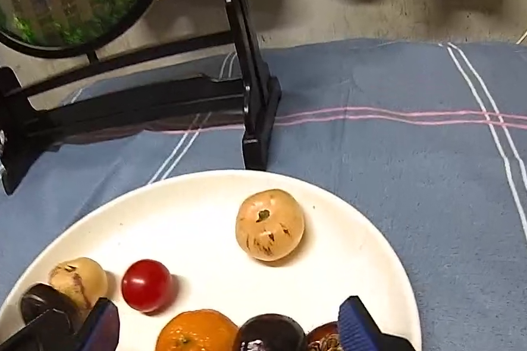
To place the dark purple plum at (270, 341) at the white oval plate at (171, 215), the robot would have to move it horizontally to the left in the image.
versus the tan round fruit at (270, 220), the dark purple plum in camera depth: closer
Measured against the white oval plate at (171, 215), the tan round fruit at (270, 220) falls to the right in the image.
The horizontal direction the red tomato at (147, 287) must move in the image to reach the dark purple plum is right.
